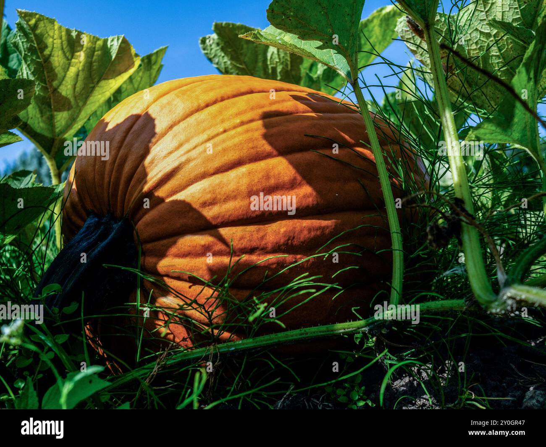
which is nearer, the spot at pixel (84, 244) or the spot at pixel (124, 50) spot at pixel (84, 244)
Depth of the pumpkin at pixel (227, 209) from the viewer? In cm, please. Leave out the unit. 62.1
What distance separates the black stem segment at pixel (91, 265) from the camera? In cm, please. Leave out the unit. 64.0
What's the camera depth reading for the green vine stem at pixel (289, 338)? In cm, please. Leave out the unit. 57.8
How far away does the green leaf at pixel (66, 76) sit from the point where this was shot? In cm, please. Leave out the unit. 84.8
